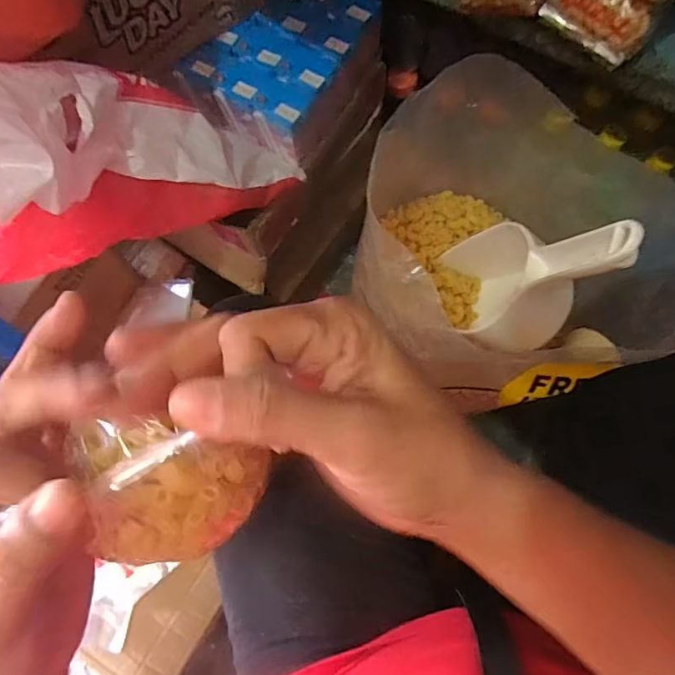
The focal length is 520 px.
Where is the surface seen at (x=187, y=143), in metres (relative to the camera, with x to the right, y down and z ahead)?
(-0.129, -0.167, 0.448)

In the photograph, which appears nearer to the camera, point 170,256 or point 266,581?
point 266,581

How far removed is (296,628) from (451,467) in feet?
0.848

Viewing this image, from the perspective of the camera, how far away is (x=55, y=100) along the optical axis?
0.353 m

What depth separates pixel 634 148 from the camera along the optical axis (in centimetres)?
64.4

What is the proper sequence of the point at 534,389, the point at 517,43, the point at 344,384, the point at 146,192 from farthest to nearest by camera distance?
the point at 517,43, the point at 146,192, the point at 534,389, the point at 344,384

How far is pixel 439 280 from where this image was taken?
48.7cm

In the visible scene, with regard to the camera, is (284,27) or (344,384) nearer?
(344,384)

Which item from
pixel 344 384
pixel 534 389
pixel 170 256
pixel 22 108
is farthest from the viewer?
pixel 170 256

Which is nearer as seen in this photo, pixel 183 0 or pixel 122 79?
pixel 122 79

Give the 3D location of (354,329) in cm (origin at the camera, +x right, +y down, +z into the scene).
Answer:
(0.6, -0.2, 17.3)

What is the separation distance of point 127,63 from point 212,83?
77 millimetres

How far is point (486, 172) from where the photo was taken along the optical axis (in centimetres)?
68.6

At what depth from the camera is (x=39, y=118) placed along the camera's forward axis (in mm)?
332

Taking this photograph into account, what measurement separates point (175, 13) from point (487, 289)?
379 mm

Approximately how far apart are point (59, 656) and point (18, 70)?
0.345 metres

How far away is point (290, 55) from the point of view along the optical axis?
50.8 cm

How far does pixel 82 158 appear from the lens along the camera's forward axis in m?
0.373

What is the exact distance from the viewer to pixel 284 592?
35.8 centimetres

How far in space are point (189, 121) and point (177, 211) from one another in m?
0.077

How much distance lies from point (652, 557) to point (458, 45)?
54.9 centimetres

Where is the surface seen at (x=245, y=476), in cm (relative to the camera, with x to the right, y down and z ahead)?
(-3.3, 5.0, 18.5)

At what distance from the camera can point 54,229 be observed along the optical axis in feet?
1.319
